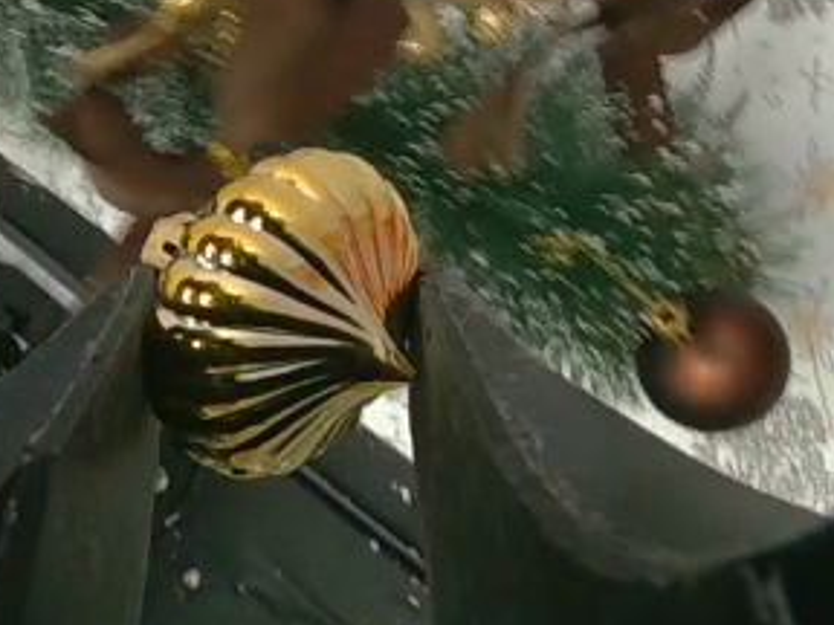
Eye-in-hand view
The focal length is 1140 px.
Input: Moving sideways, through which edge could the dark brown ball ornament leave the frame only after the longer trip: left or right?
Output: left
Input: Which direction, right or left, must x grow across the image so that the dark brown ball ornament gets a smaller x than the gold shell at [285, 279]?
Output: left
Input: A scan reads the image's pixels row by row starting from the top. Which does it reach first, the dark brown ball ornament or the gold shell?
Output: the gold shell
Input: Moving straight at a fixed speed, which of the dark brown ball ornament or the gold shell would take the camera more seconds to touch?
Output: the dark brown ball ornament
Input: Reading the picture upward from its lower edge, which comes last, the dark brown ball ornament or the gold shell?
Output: the gold shell
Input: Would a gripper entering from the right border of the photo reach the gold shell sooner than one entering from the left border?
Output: no
